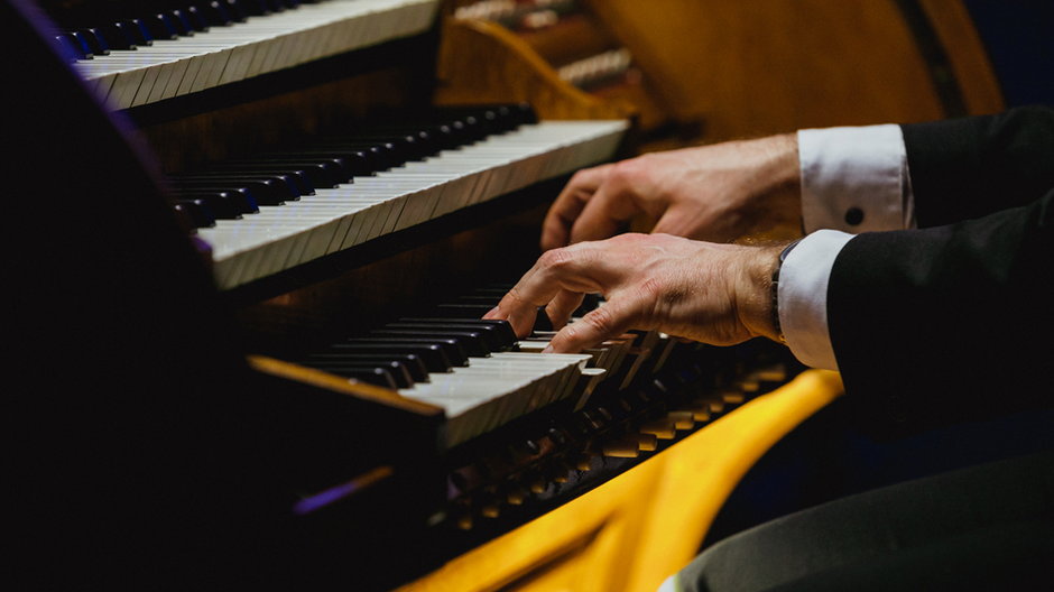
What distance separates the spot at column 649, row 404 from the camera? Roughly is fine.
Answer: ~108cm
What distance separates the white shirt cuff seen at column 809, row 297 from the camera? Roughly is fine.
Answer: ~100cm
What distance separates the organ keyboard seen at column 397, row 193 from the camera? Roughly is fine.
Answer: ~109cm
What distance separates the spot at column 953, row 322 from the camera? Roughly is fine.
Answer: ~96cm
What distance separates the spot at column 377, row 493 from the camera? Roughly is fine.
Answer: ~88cm
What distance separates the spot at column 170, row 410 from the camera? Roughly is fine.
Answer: ~88cm
